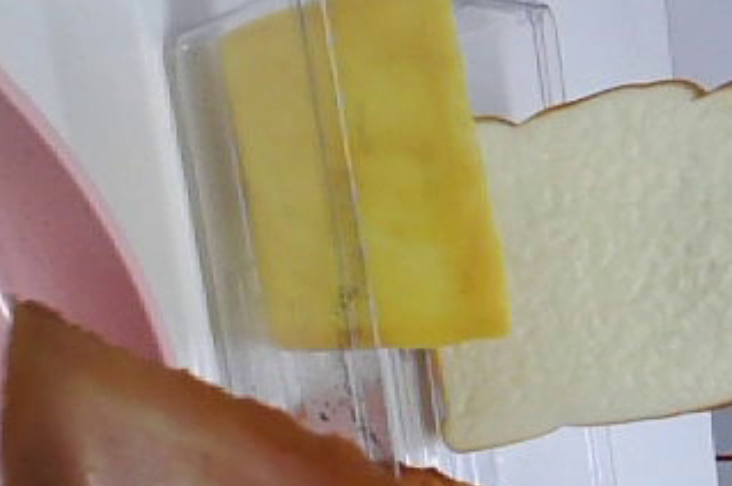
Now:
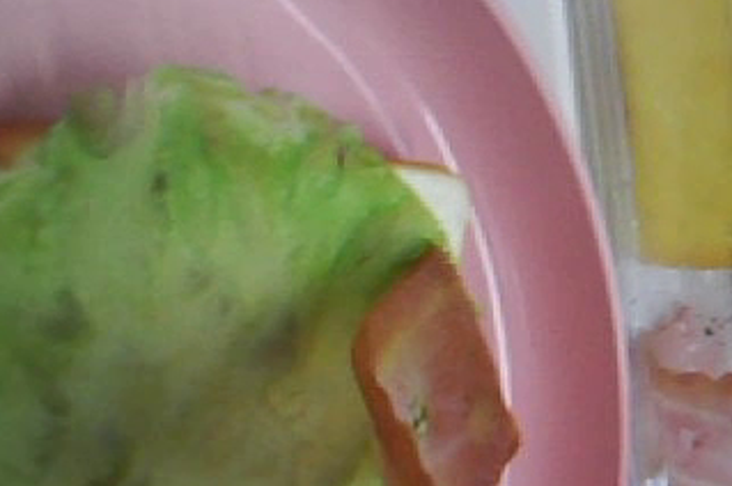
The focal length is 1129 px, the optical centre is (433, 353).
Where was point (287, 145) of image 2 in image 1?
out of view
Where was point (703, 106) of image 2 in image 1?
[300, 180]
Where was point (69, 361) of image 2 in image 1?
out of view
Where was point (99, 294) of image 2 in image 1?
out of view
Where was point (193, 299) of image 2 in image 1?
out of view
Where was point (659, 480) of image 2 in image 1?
out of view
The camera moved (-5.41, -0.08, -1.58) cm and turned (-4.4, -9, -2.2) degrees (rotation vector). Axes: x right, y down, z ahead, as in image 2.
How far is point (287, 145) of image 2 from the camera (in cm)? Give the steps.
In image 1: out of view, so can't triangulate
Depth ≈ 17.5 cm
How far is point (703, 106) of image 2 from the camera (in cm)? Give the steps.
In image 1: (300, 180)
Lens distortion: small
Corrected for the turn = (300, 180) rotated by (4.4, 9, 2.2) degrees = (486, 89)
Disparity in x = 486 - 703 = -217 px
Pixels from centre = 486 - 433 = 53 px
Depth = (focal length * move right - pixels from centre * move ahead) / disparity = (1129 * (-5.41) - 53 * (-1.58)) / (-217) = (-6107.89 - (-83.74)) / (-217) = -6024.15 / (-217) = 27.8 cm
